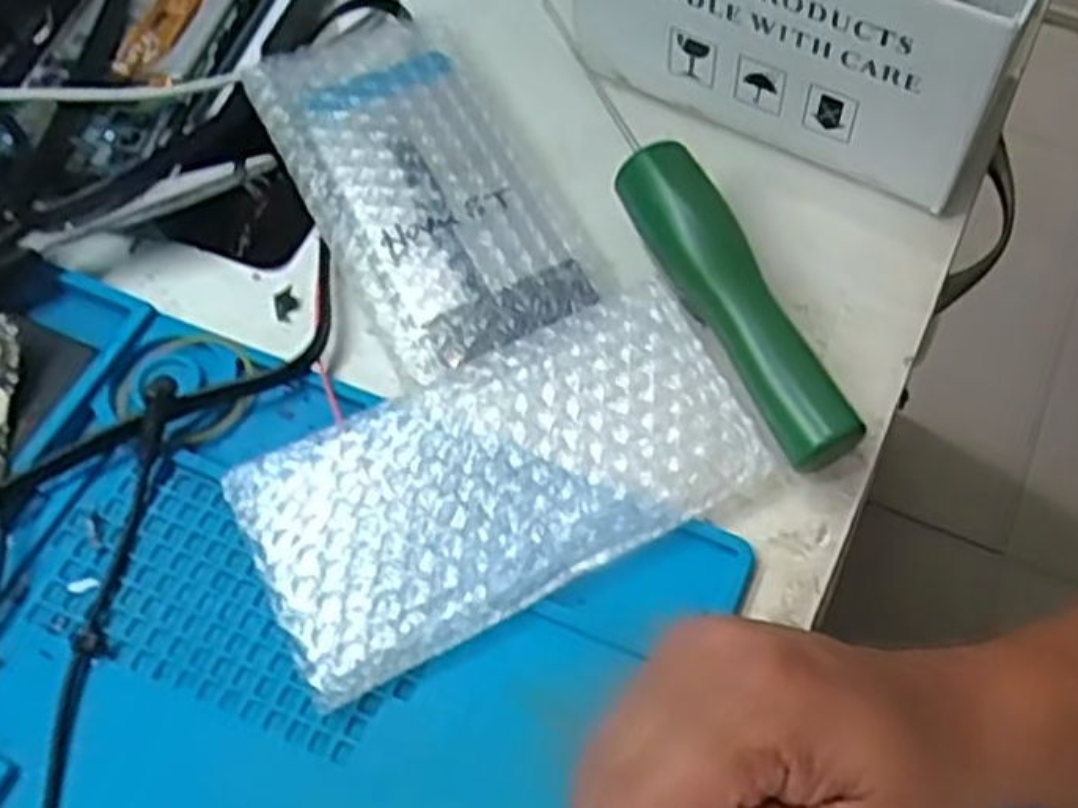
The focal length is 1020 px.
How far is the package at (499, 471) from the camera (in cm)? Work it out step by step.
Edges: (270, 596), (721, 370)
True size ≈ 17.6 cm
Size in the image = sqrt((721 - 270)^2 + (596 - 370)^2) = 504 px
Distance = focal length * true size / size in the image = 1020 * 17.6 / 504 = 35.6 cm
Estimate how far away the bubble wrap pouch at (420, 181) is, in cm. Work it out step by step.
Edges: (343, 31), (512, 342)
True size ≈ 14.2 cm
Size in the image = sqrt((512 - 343)^2 + (342 - 31)^2) = 354 px
Distance = focal length * true size / size in the image = 1020 * 14.2 / 354 = 40.9 cm
